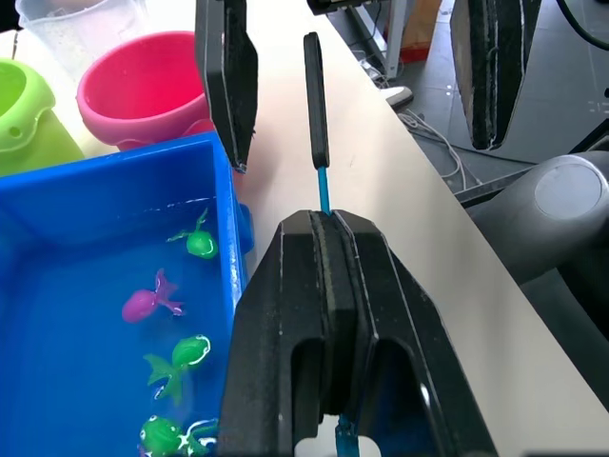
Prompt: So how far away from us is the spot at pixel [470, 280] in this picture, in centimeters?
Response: Close to 24.6 cm.

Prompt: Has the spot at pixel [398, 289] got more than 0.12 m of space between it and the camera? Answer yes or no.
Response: No.

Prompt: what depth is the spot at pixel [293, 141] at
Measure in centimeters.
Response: That's 33.5 cm.

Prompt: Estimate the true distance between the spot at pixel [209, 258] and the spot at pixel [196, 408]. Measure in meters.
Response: Around 0.095 m.

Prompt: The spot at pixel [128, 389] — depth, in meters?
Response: The camera is 0.212 m from the spot at pixel [128, 389].

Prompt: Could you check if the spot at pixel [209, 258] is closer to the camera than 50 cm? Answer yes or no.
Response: Yes.

